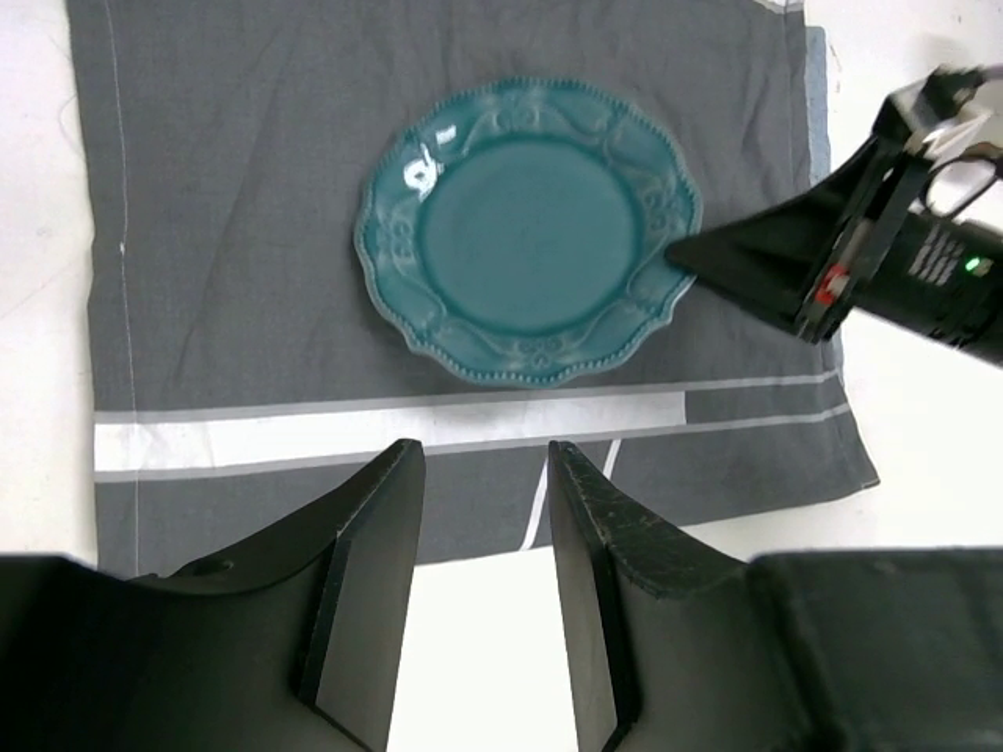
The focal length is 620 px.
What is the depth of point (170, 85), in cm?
34.9
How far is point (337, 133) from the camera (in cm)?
37.7
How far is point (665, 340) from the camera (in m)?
0.452
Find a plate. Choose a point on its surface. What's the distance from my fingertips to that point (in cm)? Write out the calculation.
Where the fingertips would meet: at (481, 451), depth ~ 14.9 cm
Plate: at (521, 218), depth ~ 38.5 cm
Ahead = object depth - fingertip depth = 38.5 - 14.9 = 23.6 cm
Right of the fingertips ~ 1.5 cm
Down from the fingertips ~ -12.1 cm
Distance = sqrt(ahead**2 + right**2 + down**2) = sqrt(23.6**2 + 1.5**2 + (-12.1)**2) = 26.6 cm
